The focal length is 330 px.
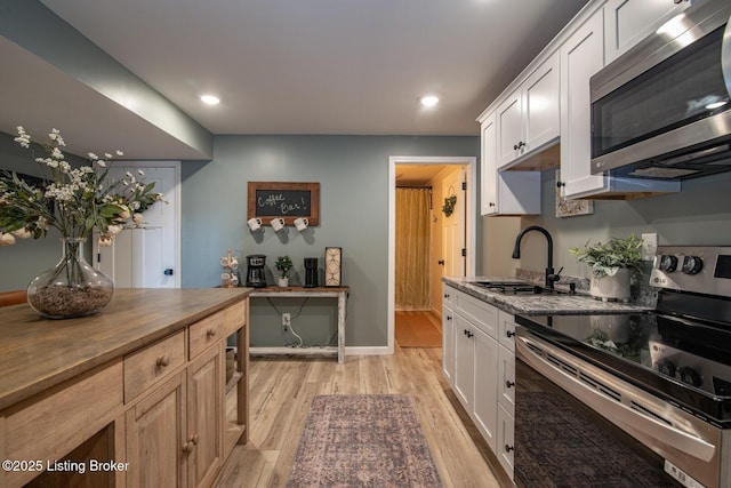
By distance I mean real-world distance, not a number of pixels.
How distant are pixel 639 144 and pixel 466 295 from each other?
126 cm

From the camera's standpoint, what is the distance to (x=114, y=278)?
3621mm

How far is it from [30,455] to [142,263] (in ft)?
11.4

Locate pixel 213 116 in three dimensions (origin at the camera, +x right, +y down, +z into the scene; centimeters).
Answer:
(-141, -118, 303)

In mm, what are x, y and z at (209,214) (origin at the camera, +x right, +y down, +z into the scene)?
(-1684, -321, 3549)

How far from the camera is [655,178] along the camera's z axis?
1362 millimetres

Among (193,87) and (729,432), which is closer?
(729,432)

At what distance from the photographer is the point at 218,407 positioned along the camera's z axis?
1521 millimetres

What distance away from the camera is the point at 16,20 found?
1.48 metres

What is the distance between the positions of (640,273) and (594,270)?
0.20m

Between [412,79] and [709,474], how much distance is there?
237 cm

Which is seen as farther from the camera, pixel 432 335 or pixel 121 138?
pixel 432 335

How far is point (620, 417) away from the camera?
848 millimetres

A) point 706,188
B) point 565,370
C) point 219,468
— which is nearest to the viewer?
point 565,370

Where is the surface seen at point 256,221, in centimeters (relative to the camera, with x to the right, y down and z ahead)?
(-115, -24, 346)

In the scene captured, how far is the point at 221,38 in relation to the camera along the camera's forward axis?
1.90 m

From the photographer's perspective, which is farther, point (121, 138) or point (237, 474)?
point (121, 138)

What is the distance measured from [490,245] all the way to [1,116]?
4.03 meters

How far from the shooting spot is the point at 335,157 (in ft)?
11.6

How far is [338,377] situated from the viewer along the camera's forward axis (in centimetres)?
294

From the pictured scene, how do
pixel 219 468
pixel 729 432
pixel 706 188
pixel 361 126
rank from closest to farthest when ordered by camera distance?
pixel 729 432 < pixel 706 188 < pixel 219 468 < pixel 361 126

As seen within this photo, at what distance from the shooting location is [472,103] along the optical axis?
8.97ft

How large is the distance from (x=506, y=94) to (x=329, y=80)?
4.02 feet
